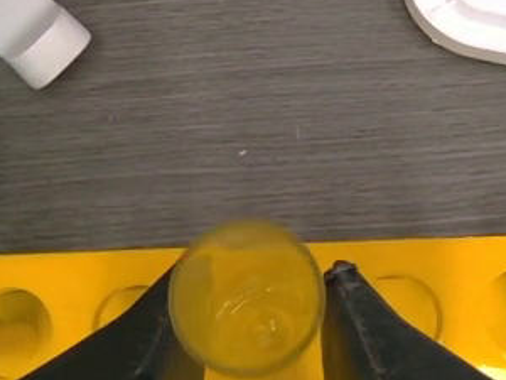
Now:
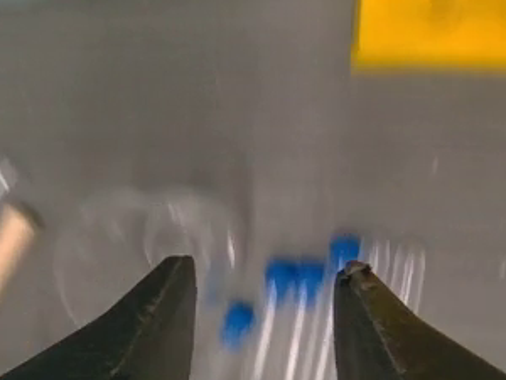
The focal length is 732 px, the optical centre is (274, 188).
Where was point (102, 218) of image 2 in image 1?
out of view
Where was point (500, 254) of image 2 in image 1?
out of view
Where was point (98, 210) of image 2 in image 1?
out of view
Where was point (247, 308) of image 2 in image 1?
out of view
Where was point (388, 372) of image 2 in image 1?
on the gripper
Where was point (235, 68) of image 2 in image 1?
out of view
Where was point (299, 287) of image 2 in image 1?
out of view
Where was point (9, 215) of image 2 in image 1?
out of view
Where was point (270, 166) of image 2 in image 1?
out of view
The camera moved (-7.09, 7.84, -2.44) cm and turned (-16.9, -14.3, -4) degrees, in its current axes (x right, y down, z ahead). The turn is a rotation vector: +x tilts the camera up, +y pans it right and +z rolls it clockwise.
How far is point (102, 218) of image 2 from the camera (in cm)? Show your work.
Same point in image 1: out of view, so can't triangulate
Depth by eye ~ 34.3 cm
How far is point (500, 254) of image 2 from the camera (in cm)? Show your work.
Same point in image 1: out of view, so can't triangulate
Depth by eye ~ 30.3 cm
